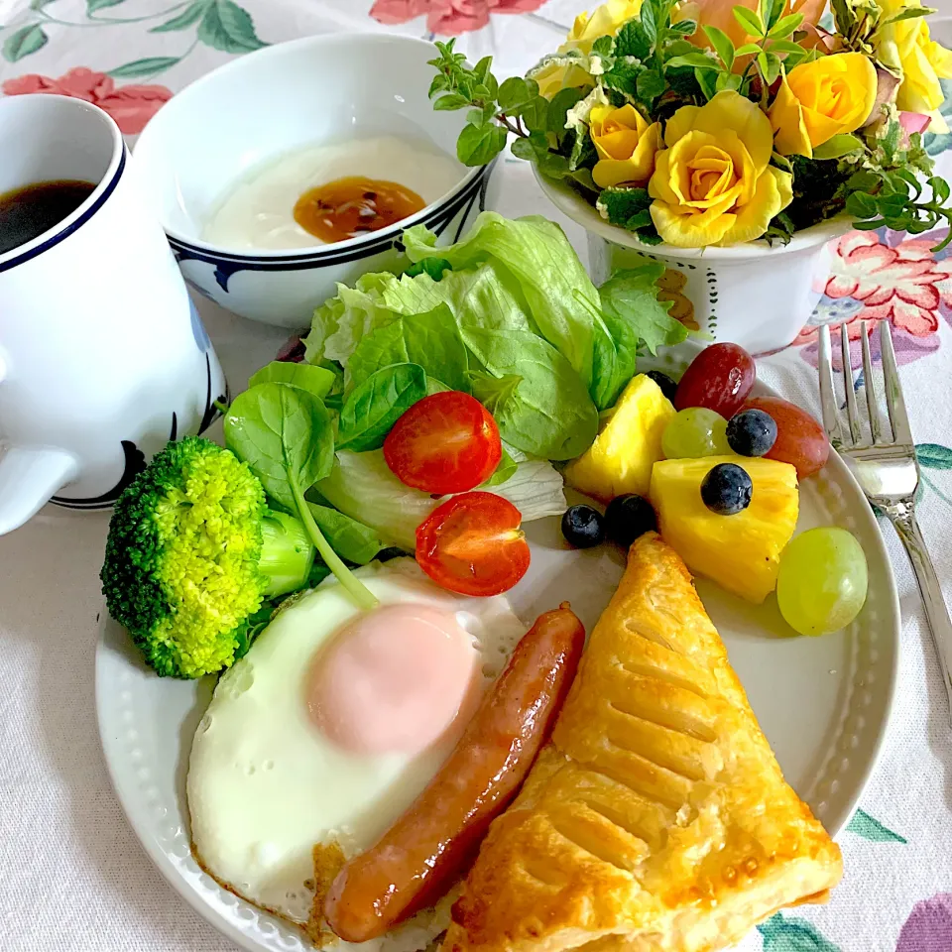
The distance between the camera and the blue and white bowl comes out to fifty centimetres.
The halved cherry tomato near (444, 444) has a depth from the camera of thirty-nine centimetres.
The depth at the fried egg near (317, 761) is thirty-six centimetres.
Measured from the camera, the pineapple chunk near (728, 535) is thirty-eight centimetres away.
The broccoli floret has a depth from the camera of thirty-seven centimetres.
